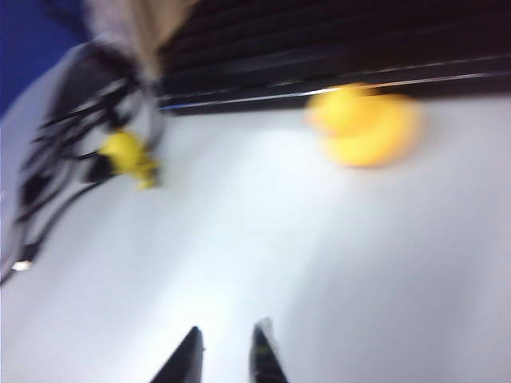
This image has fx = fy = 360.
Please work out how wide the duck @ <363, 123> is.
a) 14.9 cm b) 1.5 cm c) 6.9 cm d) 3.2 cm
c
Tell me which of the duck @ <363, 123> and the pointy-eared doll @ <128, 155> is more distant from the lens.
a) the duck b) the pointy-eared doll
b
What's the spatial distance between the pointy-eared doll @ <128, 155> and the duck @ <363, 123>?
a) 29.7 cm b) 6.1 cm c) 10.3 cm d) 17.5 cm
d
